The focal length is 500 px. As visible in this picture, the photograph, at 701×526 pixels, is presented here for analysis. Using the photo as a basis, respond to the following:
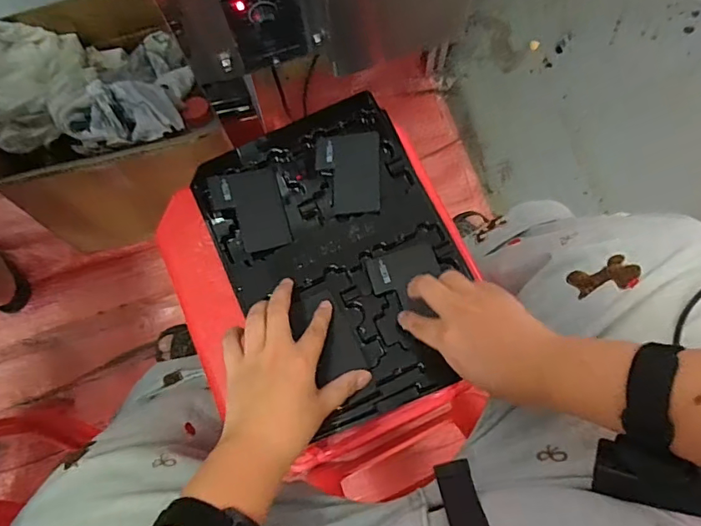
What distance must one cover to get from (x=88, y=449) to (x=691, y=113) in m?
1.264

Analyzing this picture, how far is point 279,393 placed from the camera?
0.380 metres

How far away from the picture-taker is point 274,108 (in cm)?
99.9

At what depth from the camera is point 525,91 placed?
3.742 ft

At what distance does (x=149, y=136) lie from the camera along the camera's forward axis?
2.393ft

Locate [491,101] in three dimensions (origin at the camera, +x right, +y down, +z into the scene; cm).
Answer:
(32.1, -36.7, 113.6)

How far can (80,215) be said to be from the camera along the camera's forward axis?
3.104 ft

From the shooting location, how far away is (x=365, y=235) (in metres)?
0.497

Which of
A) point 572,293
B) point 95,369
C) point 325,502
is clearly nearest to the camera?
point 325,502

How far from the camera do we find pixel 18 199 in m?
0.876

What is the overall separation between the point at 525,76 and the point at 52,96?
957 millimetres

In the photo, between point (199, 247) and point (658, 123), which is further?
point (658, 123)

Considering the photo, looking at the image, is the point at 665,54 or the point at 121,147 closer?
the point at 121,147

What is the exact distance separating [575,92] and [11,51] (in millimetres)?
1111

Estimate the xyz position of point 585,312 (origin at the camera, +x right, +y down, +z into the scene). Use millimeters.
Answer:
(215, 45, 458)

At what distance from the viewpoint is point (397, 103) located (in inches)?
43.61

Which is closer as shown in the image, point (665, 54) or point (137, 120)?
point (137, 120)

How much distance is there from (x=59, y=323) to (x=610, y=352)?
1047mm

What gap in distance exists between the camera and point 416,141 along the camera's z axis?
1071mm

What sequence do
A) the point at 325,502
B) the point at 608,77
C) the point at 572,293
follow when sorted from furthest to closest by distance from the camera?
the point at 608,77, the point at 572,293, the point at 325,502

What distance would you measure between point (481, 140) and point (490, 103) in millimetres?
102

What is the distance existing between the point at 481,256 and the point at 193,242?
0.349 meters

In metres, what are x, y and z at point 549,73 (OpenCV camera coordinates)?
(0.455, -0.432, 1.144)
